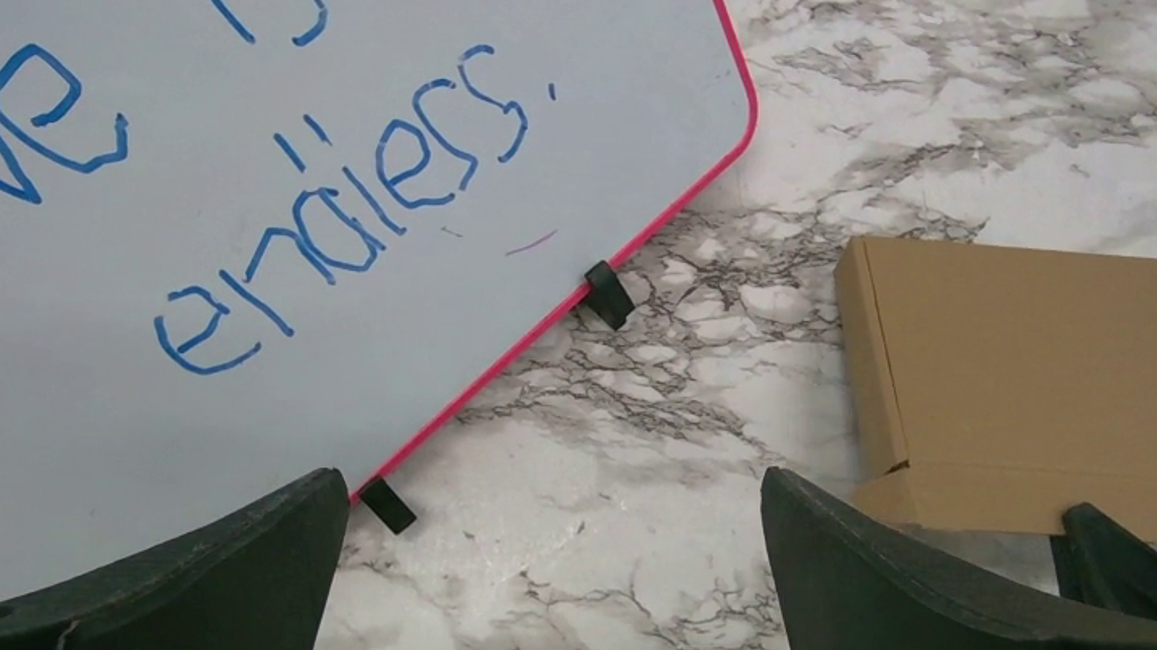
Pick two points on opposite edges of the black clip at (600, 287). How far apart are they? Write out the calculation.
Real span ≈ 3.1 cm
Edge pixels: (586, 273), (628, 315)
Apparent span = sqrt((628 - 586)^2 + (315 - 273)^2) = 59 px
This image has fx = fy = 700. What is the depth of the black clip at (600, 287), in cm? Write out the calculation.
Depth = focal length * real span / apparent span = 700 * 3.1 / 59 = 36.8 cm
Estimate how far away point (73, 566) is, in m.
0.27
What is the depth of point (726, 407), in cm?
36.7
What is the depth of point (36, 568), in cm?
26.4
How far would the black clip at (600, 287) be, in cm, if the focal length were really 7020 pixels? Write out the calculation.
Depth = focal length * real span / apparent span = 7020 * 3.1 / 59 = 368.8 cm
